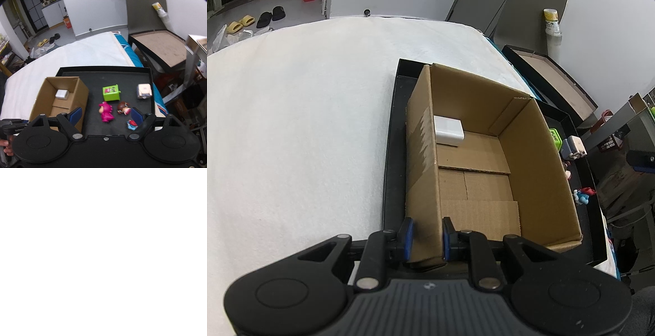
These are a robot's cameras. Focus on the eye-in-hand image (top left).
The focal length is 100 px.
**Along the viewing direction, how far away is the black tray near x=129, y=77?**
38.1 cm

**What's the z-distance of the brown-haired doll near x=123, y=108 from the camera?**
29.5 cm

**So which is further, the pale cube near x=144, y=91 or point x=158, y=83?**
point x=158, y=83

